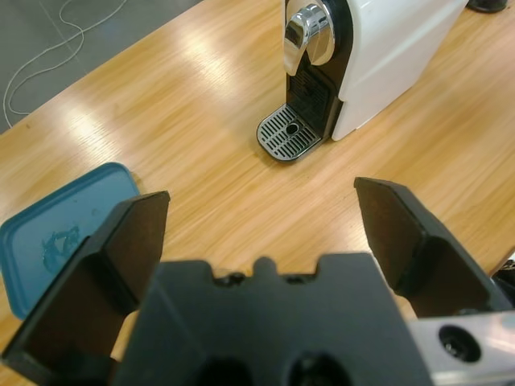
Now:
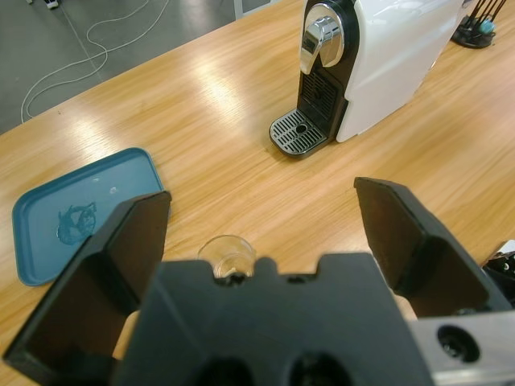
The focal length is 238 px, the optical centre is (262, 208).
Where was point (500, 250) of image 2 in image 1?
[511, 257]
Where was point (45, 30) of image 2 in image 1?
[18, 15]
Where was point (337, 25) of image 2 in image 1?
[324, 15]
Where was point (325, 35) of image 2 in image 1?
[311, 29]
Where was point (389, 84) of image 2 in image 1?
[391, 74]
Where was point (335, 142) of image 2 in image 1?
[331, 141]
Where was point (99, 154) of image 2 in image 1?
[78, 170]
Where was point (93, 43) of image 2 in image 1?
[68, 24]
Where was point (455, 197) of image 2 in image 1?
[465, 197]
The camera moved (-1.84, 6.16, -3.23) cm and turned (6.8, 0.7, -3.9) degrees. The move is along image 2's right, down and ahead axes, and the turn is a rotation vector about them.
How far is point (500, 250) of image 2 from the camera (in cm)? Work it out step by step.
In image 1: (511, 257)
Lens distortion: too large to triangulate
Estimated depth ~ 33.0 cm
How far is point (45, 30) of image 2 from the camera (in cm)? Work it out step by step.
In image 1: (18, 15)
Lens distortion: too large to triangulate
Estimated depth ~ 188.3 cm
